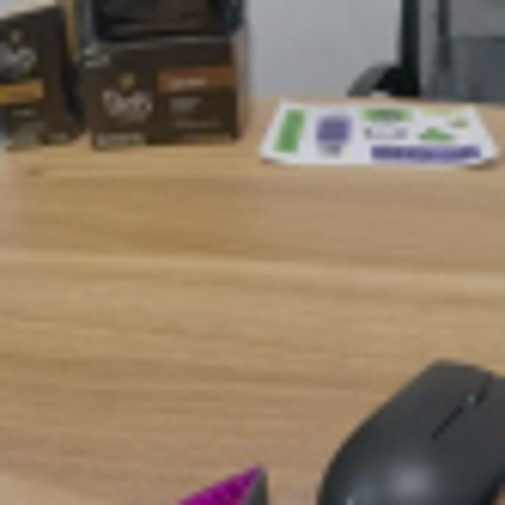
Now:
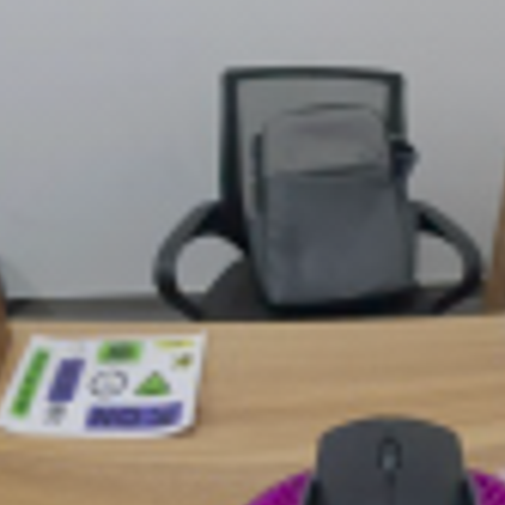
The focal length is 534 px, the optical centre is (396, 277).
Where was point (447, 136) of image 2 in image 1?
out of view
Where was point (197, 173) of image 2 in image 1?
[351, 53]
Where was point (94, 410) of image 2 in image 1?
[377, 148]
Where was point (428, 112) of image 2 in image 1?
out of view
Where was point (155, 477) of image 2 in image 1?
[469, 195]
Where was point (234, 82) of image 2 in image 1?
out of view
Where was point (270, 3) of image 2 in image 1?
out of view
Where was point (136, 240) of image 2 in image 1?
hidden
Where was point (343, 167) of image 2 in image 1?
out of view
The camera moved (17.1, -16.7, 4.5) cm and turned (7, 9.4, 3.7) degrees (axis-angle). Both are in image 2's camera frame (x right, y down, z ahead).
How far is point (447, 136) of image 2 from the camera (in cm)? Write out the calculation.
In image 1: out of view, so can't triangulate
Estimated depth ≈ 163.0 cm
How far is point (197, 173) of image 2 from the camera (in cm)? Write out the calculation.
In image 1: (351, 53)
Lens distortion: too large to triangulate
Estimated depth ≈ 153.5 cm
